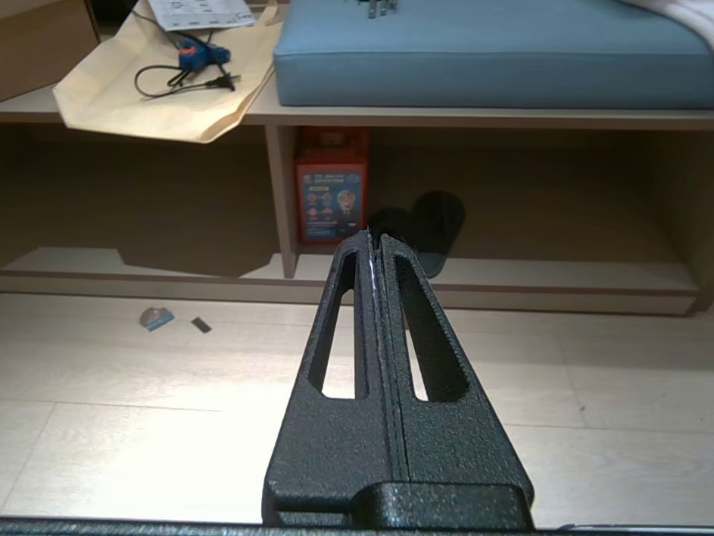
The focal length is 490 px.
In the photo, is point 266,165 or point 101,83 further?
point 266,165

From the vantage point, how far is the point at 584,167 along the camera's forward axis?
1.269 meters

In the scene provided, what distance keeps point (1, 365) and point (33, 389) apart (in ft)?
0.337

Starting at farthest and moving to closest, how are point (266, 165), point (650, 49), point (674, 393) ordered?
point (266, 165) → point (674, 393) → point (650, 49)

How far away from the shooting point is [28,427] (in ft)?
2.716

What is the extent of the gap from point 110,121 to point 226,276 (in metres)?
0.375

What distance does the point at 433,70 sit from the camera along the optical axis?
715 mm

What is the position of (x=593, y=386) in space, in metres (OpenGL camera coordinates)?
(0.428, -0.214, -0.916)

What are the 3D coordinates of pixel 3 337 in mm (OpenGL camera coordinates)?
(-722, -142, -962)

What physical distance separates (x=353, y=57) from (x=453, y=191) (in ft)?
1.827

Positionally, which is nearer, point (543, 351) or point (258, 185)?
point (543, 351)

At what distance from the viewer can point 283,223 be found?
2.927 feet

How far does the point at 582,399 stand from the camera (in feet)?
2.937

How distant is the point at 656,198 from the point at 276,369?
2.987 ft

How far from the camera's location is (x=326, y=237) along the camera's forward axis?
104.7 cm

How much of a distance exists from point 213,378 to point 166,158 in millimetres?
656

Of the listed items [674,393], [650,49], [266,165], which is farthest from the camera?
[266,165]

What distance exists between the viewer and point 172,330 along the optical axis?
98.5 cm

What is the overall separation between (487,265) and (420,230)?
0.155 metres

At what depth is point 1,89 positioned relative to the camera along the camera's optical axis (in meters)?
0.757

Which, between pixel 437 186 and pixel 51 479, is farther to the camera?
pixel 437 186

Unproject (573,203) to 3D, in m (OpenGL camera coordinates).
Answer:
(0.499, 0.150, -1.169)

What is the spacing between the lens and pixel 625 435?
0.851 metres
